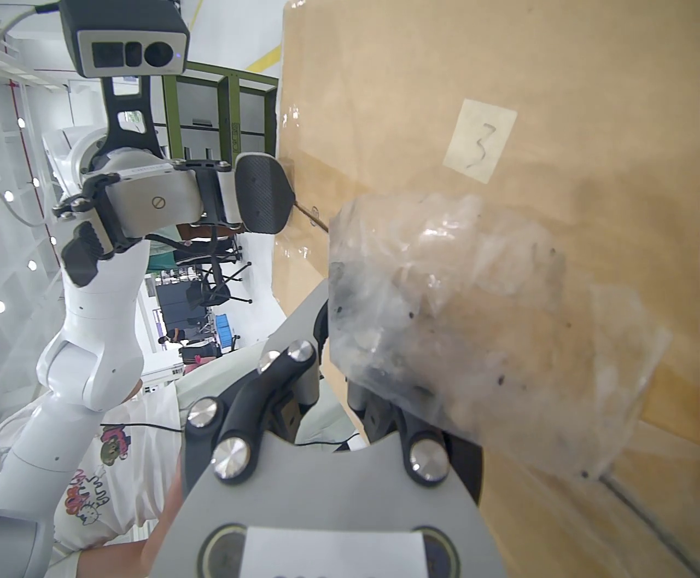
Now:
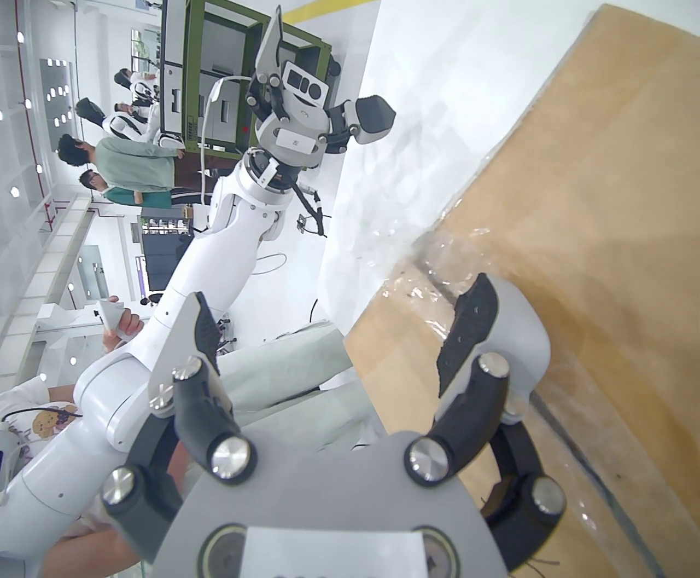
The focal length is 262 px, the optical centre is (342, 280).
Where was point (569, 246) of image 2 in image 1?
[302, 142]
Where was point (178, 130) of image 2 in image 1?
hidden
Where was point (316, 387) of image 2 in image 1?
hidden
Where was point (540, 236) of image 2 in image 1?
[296, 144]
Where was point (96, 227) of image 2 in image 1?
hidden
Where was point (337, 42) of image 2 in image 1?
hidden
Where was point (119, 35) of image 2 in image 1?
hidden
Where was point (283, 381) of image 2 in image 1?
hidden
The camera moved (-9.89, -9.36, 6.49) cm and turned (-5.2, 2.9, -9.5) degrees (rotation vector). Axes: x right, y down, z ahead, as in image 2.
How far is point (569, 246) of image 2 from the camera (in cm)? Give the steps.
Match in image 1: (302, 142)
Lens distortion: too large to triangulate
Depth by eye ~ 8.9 cm
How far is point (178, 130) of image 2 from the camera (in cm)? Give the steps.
Match in image 1: hidden, so can't triangulate
Depth by eye ~ 141.7 cm
